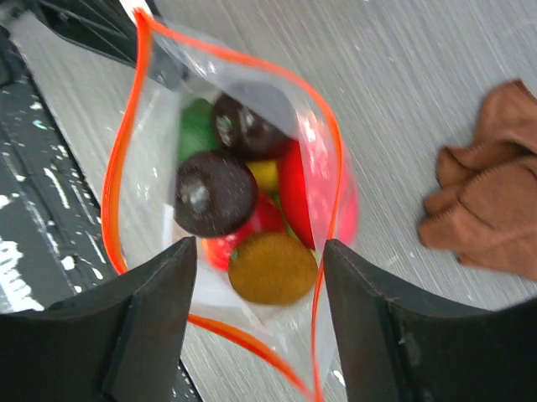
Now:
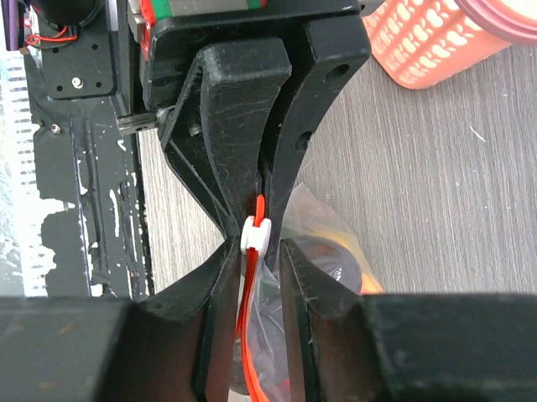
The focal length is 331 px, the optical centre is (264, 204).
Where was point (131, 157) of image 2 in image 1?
[53, 132]
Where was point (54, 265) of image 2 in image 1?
[20, 254]
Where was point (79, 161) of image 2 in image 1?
[5, 153]
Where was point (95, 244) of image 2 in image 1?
[50, 222]
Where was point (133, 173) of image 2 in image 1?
[60, 146]
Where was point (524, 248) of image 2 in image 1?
[439, 82]
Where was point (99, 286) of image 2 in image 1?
[68, 258]
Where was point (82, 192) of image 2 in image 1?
[20, 179]
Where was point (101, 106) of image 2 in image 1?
[5, 97]
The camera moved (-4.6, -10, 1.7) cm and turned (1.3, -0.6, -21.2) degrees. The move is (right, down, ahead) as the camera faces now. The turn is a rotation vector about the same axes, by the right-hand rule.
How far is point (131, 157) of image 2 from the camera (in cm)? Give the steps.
Same point in image 1: (53, 132)
Lens distortion: small
With the camera's turn undone = (53, 132) rotated by (-1.3, 0.6, 21.2) degrees = (98, 70)
Shift in y = 70 - 157 = -87 px
Pixels from centre = 70 - 204 = -134 px
Depth = (focal length * move down - pixels from centre * move ahead) / shift = (331 * (-10) - (-134) * 1.7) / (-87) = (-3310 - (-227.8)) / (-87) = -3082.2 / (-87) = 35.4 cm
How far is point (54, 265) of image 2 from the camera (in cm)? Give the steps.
Same point in image 1: (20, 254)
Lens distortion: small
With the camera's turn undone = (20, 254) rotated by (-1.3, 0.6, 21.2) degrees = (22, 171)
Shift in y = 171 - 265 = -94 px
Pixels from centre = 171 - 204 = -33 px
Depth = (focal length * move down - pixels from centre * move ahead) / shift = (331 * (-10) - (-33) * 1.7) / (-94) = (-3310 - (-56.1)) / (-94) = -3253.9 / (-94) = 34.6 cm
